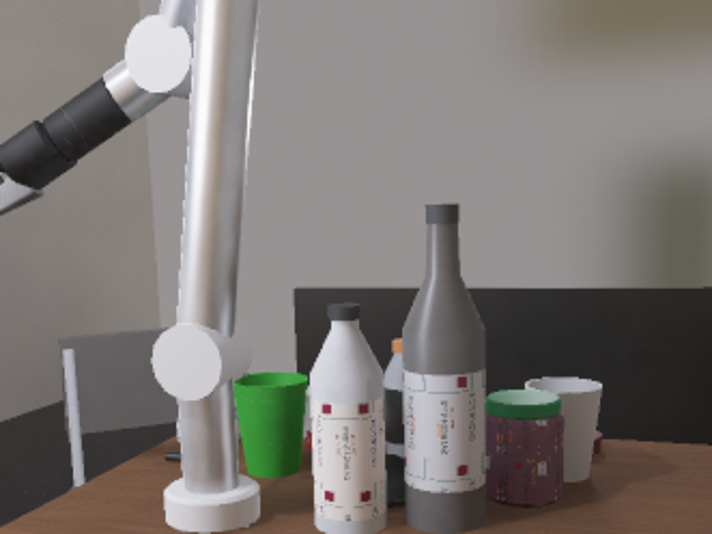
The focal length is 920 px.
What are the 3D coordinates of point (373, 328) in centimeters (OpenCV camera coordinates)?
(3.0, 10.8, 162.1)

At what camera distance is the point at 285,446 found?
102.2 cm

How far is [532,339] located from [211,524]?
82.0cm

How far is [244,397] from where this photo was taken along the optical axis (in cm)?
101.5

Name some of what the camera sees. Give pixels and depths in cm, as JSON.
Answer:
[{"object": "jar", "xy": [523, 448], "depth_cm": 90.6}, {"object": "bottle", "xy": [347, 429], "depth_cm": 83.5}, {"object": "cup", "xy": [272, 420], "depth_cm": 101.2}]

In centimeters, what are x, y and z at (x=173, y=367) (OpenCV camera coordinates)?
(-17.1, 9.3, 84.7)

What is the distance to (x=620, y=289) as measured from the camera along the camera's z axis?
1.491 m

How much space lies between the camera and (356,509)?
0.842 metres

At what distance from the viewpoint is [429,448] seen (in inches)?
33.28

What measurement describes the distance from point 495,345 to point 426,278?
0.729m

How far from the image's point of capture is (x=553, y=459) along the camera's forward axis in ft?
3.001

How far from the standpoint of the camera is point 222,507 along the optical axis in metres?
0.847

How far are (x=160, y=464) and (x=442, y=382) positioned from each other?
42.4cm

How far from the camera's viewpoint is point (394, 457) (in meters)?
1.070

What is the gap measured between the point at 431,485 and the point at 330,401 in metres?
0.123
